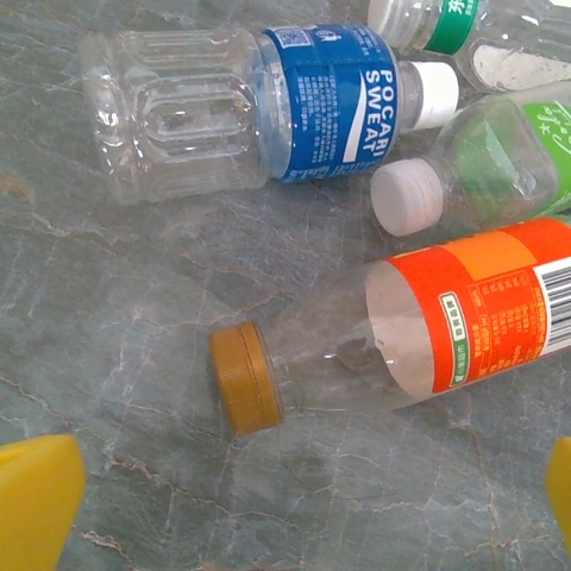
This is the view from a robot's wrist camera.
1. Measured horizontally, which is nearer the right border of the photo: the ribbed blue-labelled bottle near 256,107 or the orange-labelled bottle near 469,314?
the orange-labelled bottle
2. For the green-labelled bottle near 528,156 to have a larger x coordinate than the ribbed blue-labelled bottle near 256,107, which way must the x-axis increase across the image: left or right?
right
